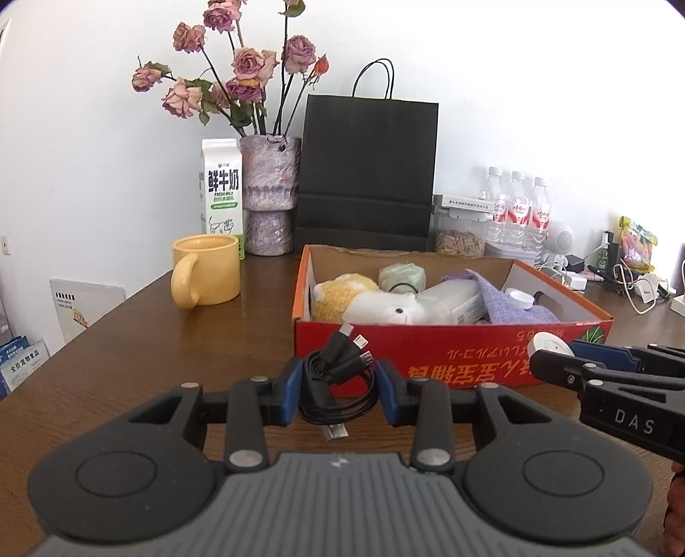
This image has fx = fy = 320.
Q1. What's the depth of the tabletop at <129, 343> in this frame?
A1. 0.289 metres

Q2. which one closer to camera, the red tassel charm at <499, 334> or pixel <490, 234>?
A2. no red tassel charm in this image

